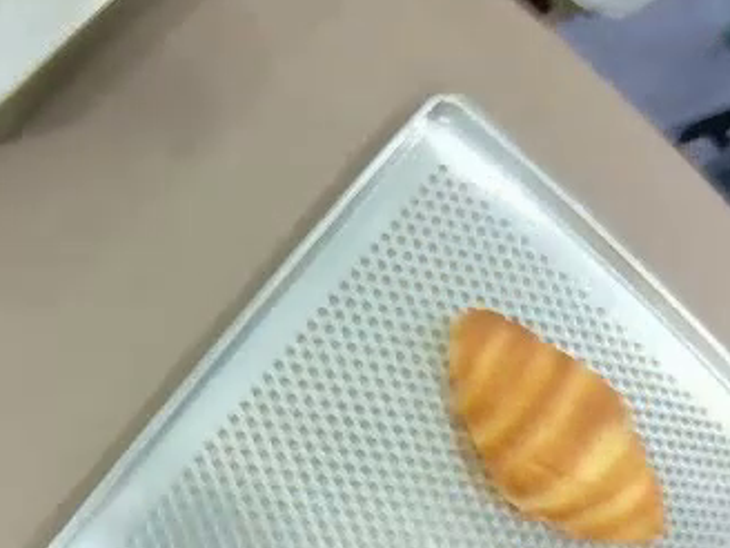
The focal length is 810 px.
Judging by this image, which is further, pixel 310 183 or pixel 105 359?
pixel 310 183

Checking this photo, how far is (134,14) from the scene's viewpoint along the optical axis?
38.3 cm

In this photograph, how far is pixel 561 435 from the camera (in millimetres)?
345

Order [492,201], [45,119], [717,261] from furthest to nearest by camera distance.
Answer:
[717,261] > [492,201] > [45,119]

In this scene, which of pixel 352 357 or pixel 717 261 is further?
pixel 717 261

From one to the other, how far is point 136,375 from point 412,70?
208 mm

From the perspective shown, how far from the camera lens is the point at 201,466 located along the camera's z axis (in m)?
0.350

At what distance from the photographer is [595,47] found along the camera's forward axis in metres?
1.560

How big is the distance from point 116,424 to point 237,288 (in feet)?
0.273

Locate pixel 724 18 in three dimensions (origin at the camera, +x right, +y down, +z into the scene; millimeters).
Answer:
(822, -595, 1671)

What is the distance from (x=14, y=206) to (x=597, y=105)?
1.022 ft

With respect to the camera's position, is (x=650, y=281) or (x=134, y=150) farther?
(x=650, y=281)

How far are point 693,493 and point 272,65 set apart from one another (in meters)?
0.317

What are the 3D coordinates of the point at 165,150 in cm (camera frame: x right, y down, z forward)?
(-9.4, -6.0, 37.4)

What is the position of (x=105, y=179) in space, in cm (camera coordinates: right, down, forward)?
(-12.1, -4.6, 36.5)

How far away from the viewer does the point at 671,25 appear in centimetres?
162.4

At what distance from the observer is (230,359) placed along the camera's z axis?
36.1cm

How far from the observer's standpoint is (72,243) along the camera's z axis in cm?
35.6

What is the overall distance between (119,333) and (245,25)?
167 mm

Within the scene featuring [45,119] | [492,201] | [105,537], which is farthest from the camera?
[492,201]

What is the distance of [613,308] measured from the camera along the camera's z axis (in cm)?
41.5

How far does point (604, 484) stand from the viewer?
0.348 metres

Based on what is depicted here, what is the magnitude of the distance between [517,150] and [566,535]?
196mm
